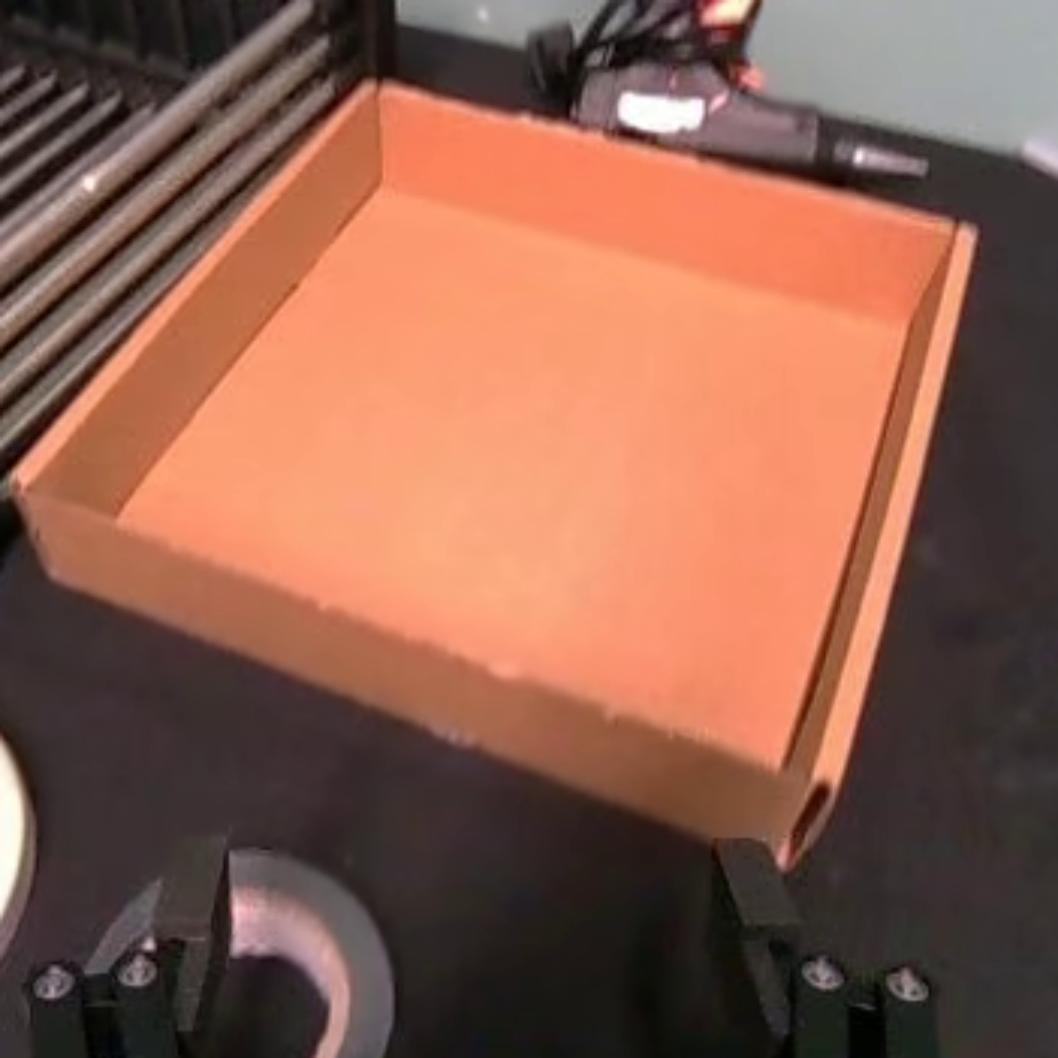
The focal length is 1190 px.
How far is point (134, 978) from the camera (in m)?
0.154
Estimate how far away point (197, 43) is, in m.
0.441
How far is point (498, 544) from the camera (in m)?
0.323
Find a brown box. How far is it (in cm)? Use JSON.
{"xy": [525, 432], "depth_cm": 35.0}
